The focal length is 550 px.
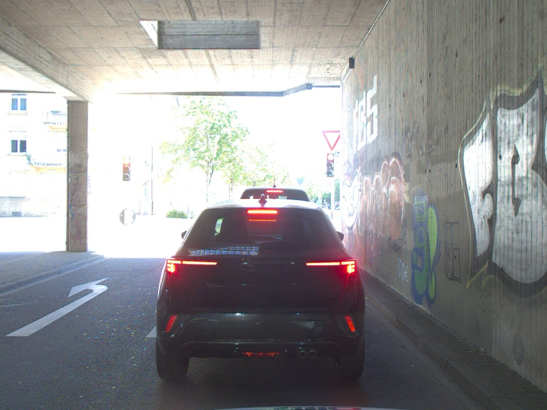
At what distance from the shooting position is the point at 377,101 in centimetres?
1095

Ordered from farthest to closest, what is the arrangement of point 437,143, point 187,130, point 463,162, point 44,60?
point 187,130, point 44,60, point 437,143, point 463,162

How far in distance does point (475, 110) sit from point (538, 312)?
7.46 feet

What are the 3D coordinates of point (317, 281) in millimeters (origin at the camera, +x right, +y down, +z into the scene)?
(352, 585, 4442)

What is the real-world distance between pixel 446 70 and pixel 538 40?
2.26 meters

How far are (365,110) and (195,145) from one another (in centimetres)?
4913

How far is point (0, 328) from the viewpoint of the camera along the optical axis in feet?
22.0

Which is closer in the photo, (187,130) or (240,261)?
(240,261)

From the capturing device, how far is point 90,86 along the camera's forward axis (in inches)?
610

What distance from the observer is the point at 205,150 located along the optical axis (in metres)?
54.8

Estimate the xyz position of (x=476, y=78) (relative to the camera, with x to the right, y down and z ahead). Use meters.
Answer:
(2.15, -1.28, 5.80)

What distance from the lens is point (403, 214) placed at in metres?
8.88

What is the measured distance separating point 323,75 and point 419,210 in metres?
8.35

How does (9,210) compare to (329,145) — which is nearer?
(329,145)

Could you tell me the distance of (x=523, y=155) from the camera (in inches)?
185

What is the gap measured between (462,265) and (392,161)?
373 centimetres

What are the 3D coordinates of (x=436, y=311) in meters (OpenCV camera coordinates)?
(2.12, 1.32, 7.15)

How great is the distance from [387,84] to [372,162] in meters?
1.97

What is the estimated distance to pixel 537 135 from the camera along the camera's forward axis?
4475mm

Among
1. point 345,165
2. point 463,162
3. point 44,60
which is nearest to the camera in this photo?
point 463,162

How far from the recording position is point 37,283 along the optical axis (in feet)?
33.3

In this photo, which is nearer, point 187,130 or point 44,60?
point 44,60

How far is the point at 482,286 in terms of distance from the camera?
562 centimetres
